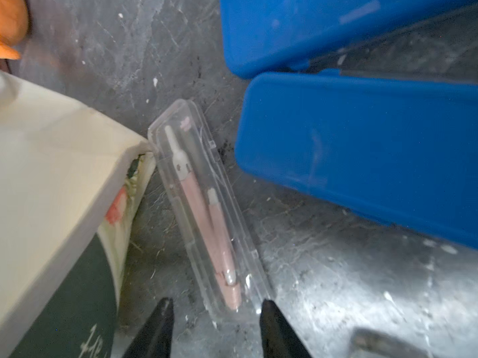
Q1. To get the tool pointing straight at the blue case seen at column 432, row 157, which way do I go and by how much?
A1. Right: 0.074 metres, up: 0.060 metres

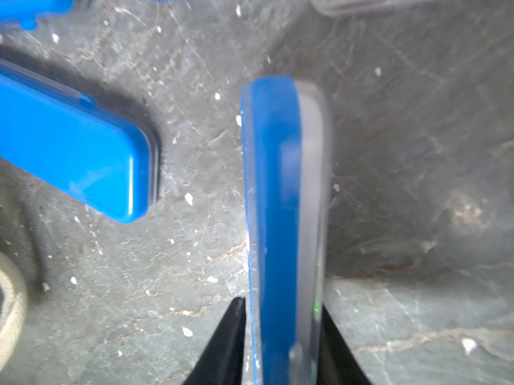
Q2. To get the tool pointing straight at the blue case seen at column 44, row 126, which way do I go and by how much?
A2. Left: 0.119 metres, up: 0.055 metres

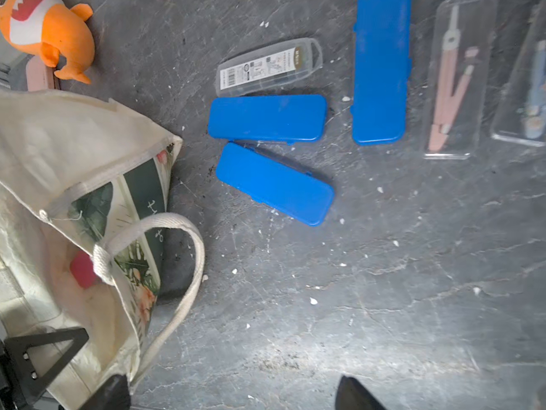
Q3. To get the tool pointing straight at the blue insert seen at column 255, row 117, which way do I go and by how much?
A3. Right: 0.017 metres, up: 0.043 metres

